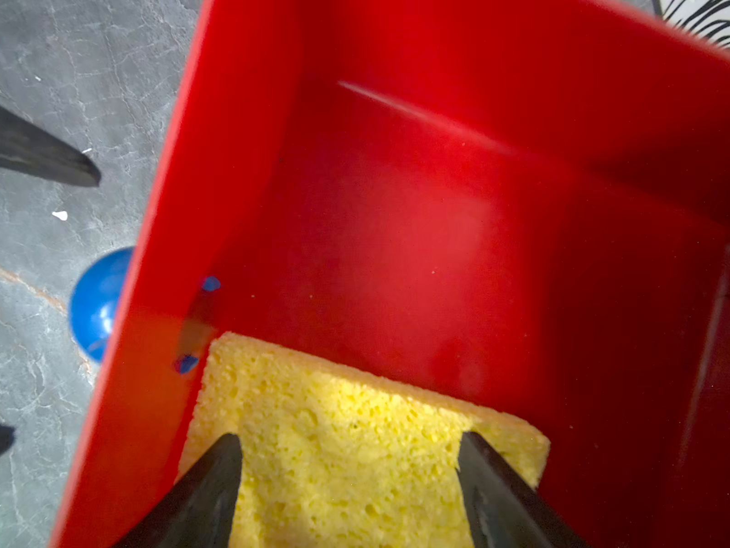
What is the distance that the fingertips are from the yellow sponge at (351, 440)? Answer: 0.9 centimeters
